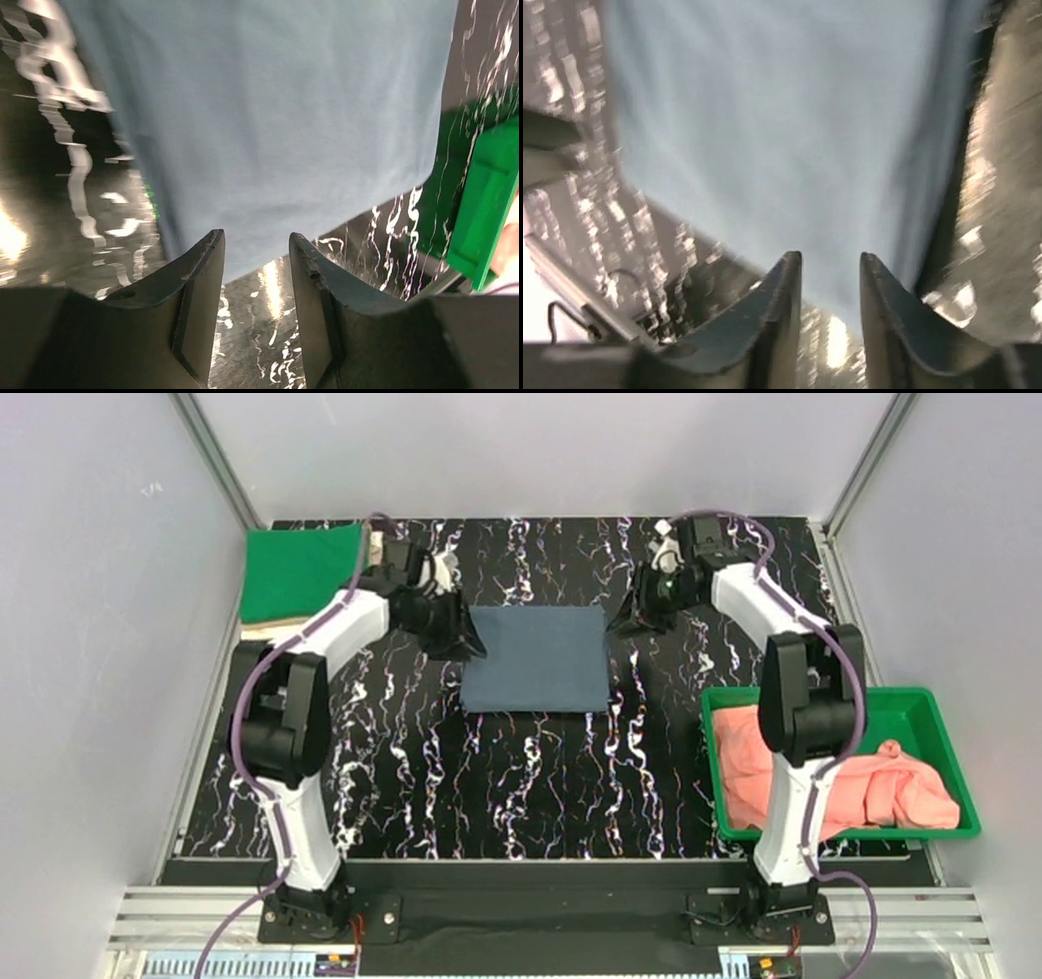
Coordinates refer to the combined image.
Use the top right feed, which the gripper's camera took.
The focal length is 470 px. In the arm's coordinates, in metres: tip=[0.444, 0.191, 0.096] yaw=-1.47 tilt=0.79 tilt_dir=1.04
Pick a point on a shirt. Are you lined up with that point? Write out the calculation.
Shirt: at (782, 74)
Where the gripper would land if it went straight down: (952, 177)
Error right in the picture: about -0.076 m
Error up in the picture: about 0.041 m
Picture right, in the arm's axes = (cos(yaw), sin(yaw)) = (cos(-1.47), sin(-1.47)) = (0.101, -0.995)
Picture up, in the arm's axes = (-sin(yaw), cos(yaw)) = (0.995, 0.101)
Move = error right * picture right + error up * picture up = -0.076 * (0.101, -0.995) + 0.041 * (0.995, 0.101) = (0.033, 0.080) m
Target = tip + move = (0.444, 0.191) + (0.033, 0.080) = (0.477, 0.271) m
Distance to move = sqrt(0.033^2 + 0.080^2) = 0.087 m
Lined up (within 0.02 m)? 0.087 >= 0.02, so no
